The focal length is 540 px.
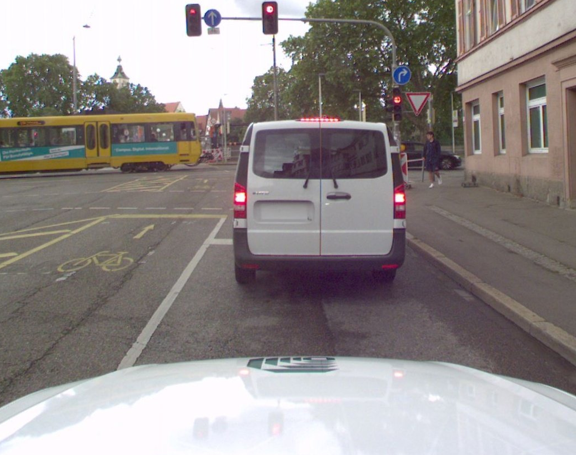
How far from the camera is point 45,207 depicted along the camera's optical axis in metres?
13.8

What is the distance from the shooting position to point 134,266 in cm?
725

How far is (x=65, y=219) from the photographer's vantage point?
11.6 metres

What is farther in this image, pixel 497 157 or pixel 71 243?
pixel 497 157

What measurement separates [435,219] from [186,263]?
5.59 meters

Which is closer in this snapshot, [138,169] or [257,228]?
[257,228]

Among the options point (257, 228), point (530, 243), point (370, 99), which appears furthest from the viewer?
point (370, 99)

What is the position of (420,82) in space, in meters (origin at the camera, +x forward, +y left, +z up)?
(47.49, -11.89, 13.04)

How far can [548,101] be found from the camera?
1201cm

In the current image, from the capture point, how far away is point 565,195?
37.8ft

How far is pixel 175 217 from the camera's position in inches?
461

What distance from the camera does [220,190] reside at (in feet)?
60.4

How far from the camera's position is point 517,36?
13400mm

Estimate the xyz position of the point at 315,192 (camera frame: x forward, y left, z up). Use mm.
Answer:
(5556, -278, 374)

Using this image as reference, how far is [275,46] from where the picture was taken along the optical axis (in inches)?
1746

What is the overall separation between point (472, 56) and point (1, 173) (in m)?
25.9

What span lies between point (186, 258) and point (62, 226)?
13.6 feet

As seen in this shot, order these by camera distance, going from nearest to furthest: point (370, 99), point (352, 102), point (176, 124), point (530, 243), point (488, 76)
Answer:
point (530, 243) → point (488, 76) → point (176, 124) → point (352, 102) → point (370, 99)

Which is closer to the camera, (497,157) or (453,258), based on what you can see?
(453,258)

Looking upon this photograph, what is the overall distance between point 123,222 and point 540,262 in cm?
786

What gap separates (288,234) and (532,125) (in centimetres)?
1055

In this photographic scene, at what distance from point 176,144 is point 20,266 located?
24.9 metres

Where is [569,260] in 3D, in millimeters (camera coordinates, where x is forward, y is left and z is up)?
(7195, -3664, -386)
